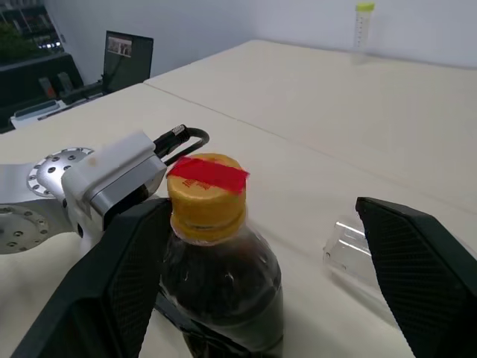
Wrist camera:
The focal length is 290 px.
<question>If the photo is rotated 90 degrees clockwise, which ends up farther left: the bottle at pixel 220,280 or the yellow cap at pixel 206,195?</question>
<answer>The bottle</answer>
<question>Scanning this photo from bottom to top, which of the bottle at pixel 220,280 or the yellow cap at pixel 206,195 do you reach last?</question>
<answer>The yellow cap</answer>
